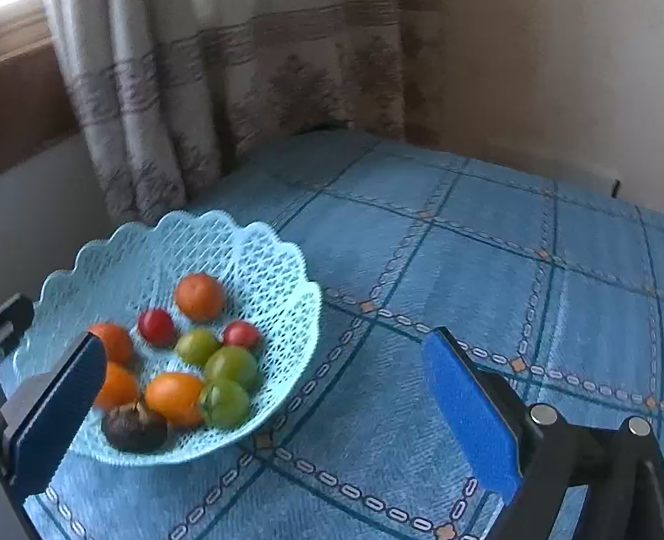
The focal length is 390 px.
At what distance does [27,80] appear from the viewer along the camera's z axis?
0.275 m

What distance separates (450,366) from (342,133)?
0.508m

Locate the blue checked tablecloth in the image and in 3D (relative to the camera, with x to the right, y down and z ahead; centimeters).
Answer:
[552,311], at (18.6, 3.9, 29.2)

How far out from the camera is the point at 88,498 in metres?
0.186

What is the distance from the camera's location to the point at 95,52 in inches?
9.86

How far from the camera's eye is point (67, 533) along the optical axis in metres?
0.165

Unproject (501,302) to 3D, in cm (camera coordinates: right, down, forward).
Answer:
(14.1, 2.9, 30.5)

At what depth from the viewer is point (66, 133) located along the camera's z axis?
33.9cm

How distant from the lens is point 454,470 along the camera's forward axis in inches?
8.41

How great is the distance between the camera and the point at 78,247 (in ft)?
1.300

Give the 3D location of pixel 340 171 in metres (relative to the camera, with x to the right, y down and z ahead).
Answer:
(0.012, -0.116, 0.460)

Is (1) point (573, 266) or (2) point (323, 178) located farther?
(2) point (323, 178)

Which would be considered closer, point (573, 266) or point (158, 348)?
point (158, 348)

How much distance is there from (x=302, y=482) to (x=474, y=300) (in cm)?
19.0

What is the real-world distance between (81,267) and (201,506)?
212 millimetres

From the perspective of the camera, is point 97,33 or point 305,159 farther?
point 305,159

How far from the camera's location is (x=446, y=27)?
2.940ft

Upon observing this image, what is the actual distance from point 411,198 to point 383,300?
0.475 feet
